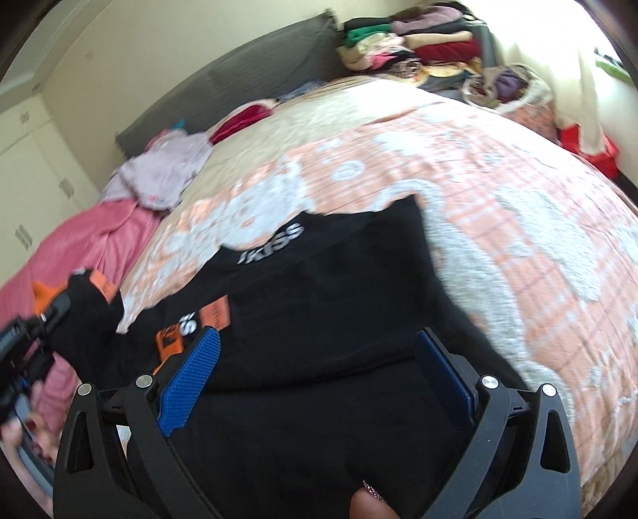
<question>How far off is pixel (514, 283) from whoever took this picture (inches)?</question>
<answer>6.4</answer>
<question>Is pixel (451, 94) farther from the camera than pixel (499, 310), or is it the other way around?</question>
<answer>pixel (451, 94)</answer>
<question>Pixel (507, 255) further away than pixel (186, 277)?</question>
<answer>No.</answer>
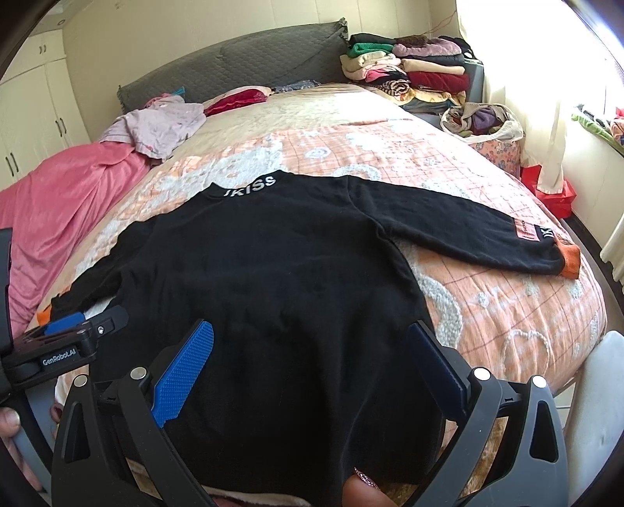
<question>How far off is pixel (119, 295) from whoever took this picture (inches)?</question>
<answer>10.1</answer>
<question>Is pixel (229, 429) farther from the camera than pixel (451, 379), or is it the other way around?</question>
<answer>pixel (229, 429)</answer>
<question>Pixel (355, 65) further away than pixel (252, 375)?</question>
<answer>Yes.</answer>
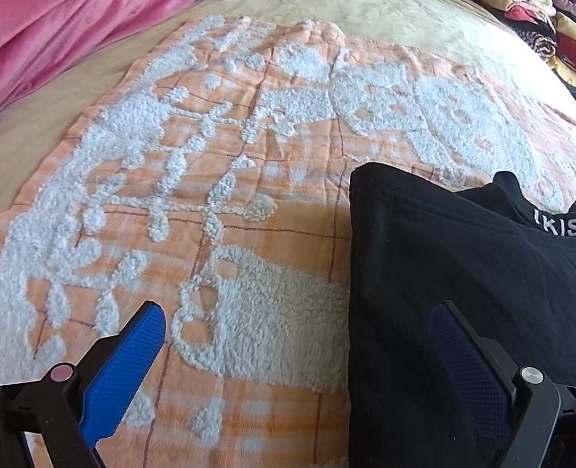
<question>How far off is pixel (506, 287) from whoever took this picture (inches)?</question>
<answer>6.8</answer>
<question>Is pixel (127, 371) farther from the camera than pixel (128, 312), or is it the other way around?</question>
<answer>pixel (128, 312)</answer>
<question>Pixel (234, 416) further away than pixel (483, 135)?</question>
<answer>No.</answer>
